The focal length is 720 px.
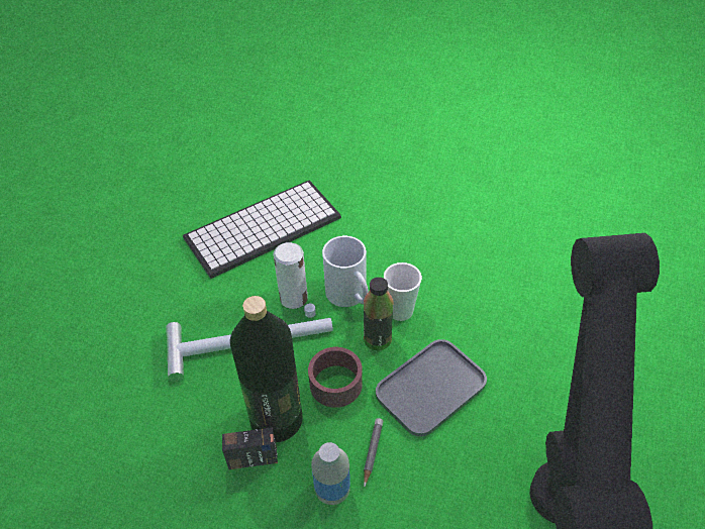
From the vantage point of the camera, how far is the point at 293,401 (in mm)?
1108

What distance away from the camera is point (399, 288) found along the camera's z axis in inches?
52.34

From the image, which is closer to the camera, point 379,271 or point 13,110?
point 379,271

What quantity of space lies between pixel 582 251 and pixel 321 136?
965 mm

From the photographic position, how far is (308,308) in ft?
4.35

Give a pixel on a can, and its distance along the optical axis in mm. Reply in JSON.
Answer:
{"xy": [291, 275], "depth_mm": 1270}

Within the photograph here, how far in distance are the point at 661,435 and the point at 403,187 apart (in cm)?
71.9

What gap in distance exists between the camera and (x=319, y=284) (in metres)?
1.39

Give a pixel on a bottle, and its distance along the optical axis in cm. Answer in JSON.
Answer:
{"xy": [378, 315], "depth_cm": 120.4}

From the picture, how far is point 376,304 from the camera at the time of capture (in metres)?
1.19

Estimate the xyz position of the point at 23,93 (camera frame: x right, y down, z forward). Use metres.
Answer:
(-0.828, -0.431, 1.813)

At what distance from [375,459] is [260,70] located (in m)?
1.12

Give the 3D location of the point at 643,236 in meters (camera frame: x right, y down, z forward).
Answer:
(0.333, -0.032, 0.817)

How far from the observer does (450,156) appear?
5.342 feet

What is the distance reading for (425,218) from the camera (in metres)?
1.50

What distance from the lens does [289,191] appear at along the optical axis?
153.7cm

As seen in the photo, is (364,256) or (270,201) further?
(270,201)

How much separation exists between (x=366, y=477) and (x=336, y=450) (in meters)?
0.12

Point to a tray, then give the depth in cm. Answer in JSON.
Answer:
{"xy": [430, 387], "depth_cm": 122.8}
